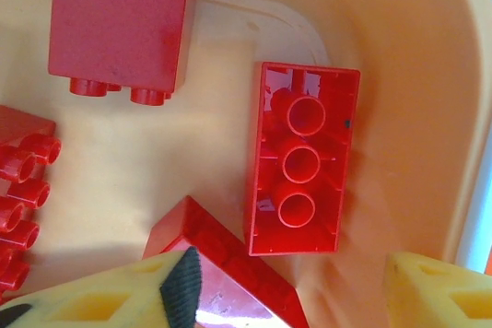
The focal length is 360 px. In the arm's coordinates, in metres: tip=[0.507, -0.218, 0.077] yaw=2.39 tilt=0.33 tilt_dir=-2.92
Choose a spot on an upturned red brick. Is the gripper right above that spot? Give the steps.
Upturned red brick: pixel (304, 159)
Going straight down, the gripper lands at: (271, 221)
Error right in the image: about 0.011 m
Error up in the image: about 0.022 m
Image right, in the arm's axes = (cos(yaw), sin(yaw)) = (cos(2.39), sin(2.39)) = (-0.731, 0.683)
Image up, in the arm's axes = (-sin(yaw), cos(yaw)) = (-0.683, -0.731)
Move = error right * image right + error up * image up = 0.011 * (-0.731, 0.683) + 0.022 * (-0.683, -0.731) = (-0.023, -0.009) m
Goal = tip + move = (0.507, -0.218) + (-0.023, -0.009) = (0.484, -0.227) m
Distance to move = sqrt((-0.023)^2 + (-0.009)^2) = 0.025 m
Lined up (within 0.02 m)? 0.025 >= 0.02, so no
